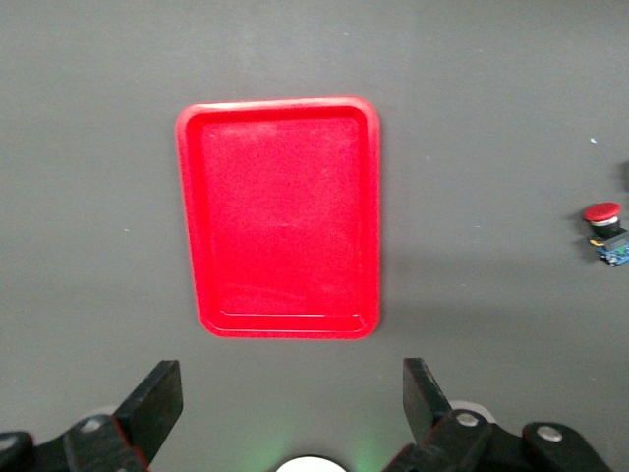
(1) Looking at this photo, what's the depth of pixel [271, 147]? Round it. Don't use digits.
Solution: Twenty-one inches.
(2) I want to know how far pixel [344, 144] is from the camera. Round it. Don't use digits.
Solution: Twenty inches.
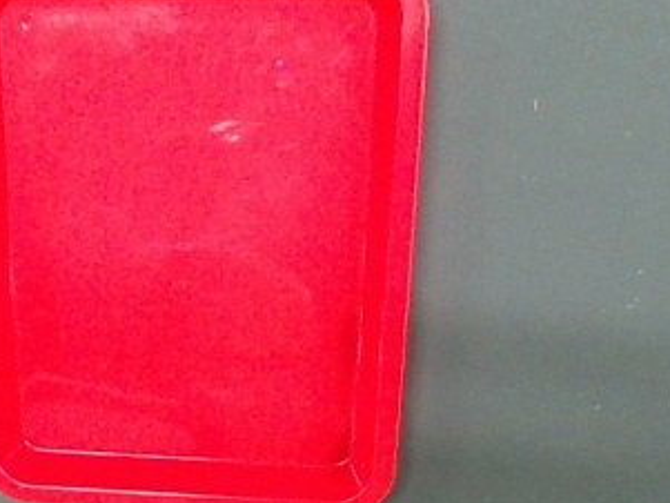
(3) Looking at this photo, what's the depth of pixel [123, 388]? Round it. Don't use digits.
Solution: Twenty-one inches.
(4) I want to know how far pixel [61, 30] is from the camera. Round it. Don't use digits.
Solution: Nineteen inches.
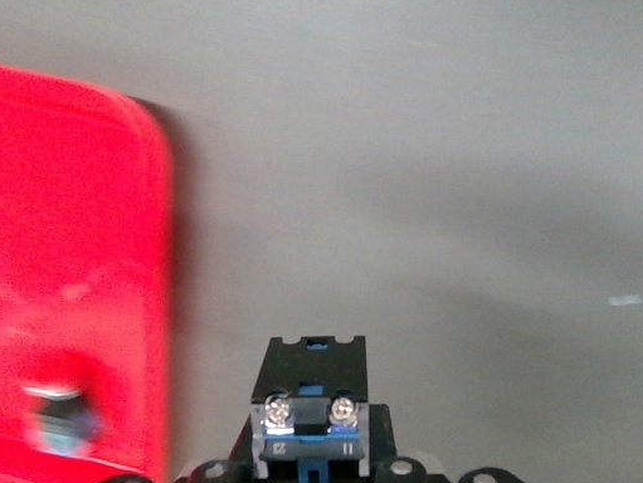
(5) Looking at this photo, what's the depth of pixel [454, 301]? Round it. Don't use digits.
Solution: Twelve inches.
(6) I want to know how far pixel [310, 141] is from the camera. Round it. Don't use digits.
Solution: Eleven inches.
